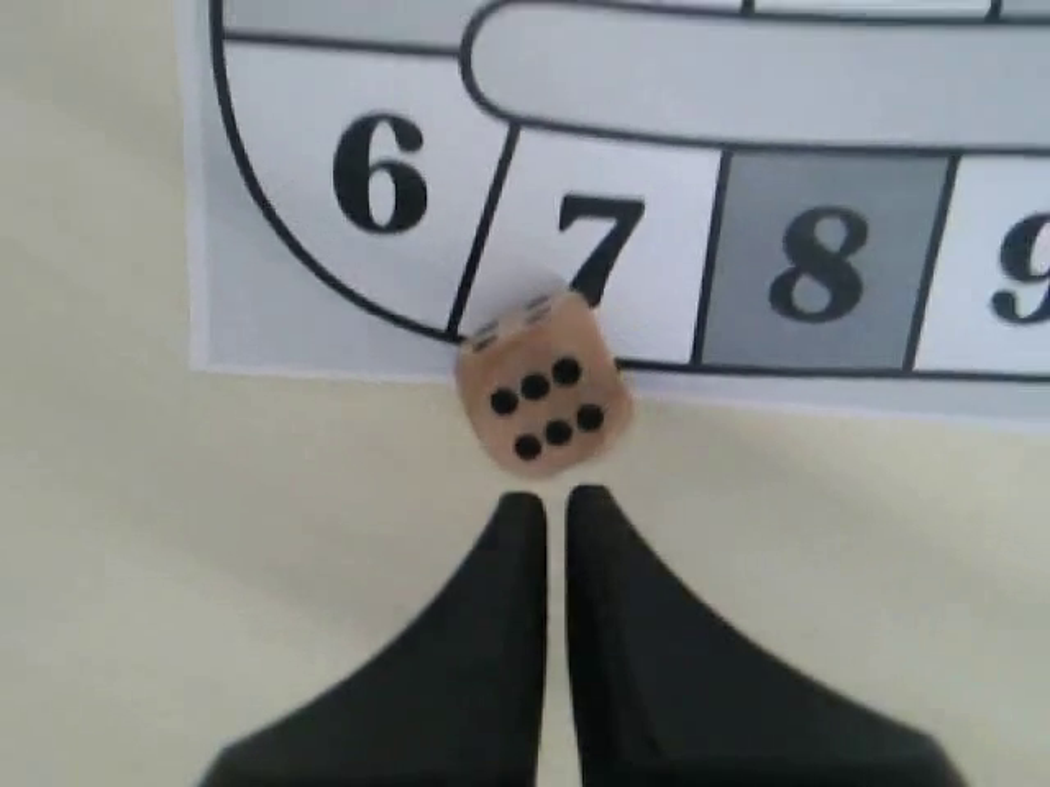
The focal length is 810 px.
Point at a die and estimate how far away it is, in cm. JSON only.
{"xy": [545, 394], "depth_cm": 15.1}
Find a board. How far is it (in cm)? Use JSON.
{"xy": [793, 195], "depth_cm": 16.8}
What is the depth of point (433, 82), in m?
0.162
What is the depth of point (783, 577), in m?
0.196
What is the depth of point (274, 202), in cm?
17.0
